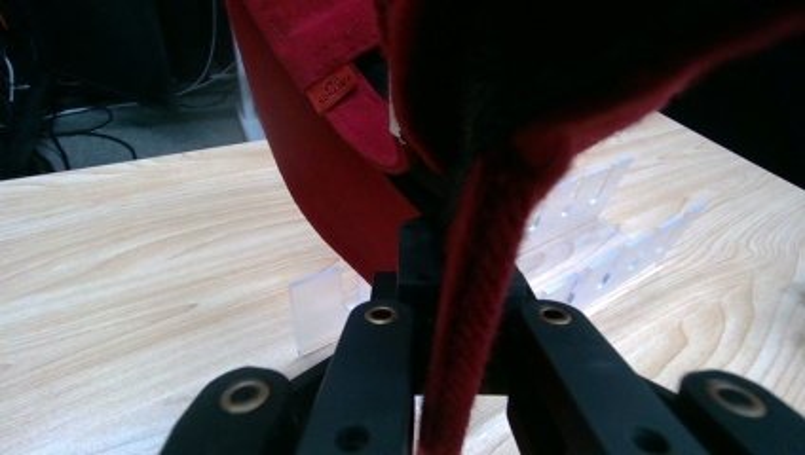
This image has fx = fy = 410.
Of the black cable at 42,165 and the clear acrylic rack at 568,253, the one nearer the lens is the clear acrylic rack.
